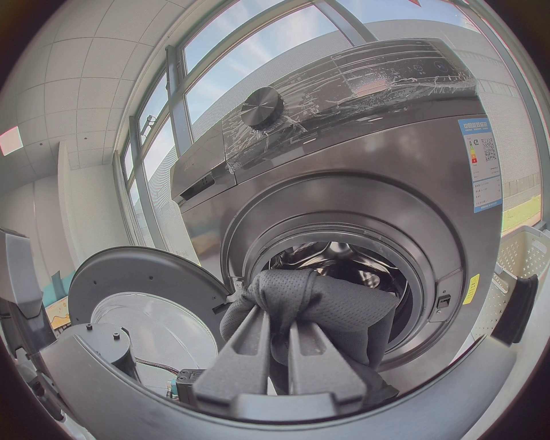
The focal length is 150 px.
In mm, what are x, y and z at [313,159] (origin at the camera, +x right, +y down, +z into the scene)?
(46, -71, 166)

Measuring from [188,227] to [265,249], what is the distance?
21.5cm

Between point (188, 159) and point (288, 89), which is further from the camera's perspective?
point (188, 159)

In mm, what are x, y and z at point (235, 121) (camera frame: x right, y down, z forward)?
(-61, -150, 199)

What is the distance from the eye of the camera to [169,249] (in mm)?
1886

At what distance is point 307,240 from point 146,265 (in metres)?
0.286

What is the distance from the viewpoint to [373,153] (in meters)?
0.136

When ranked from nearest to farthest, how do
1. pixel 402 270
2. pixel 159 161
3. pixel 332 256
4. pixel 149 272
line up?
pixel 402 270, pixel 149 272, pixel 332 256, pixel 159 161

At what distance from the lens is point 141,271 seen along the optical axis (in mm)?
207

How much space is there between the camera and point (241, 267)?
28.6cm

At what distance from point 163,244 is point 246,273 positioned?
7.745ft

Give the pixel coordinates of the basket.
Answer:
[521,252]

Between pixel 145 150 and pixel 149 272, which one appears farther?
pixel 145 150

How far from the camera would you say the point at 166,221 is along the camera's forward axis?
174.6cm

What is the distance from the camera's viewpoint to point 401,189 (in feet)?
0.438

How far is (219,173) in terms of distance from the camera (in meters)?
0.231

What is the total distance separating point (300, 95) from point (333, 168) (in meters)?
0.100

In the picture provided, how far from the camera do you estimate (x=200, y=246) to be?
0.327 metres
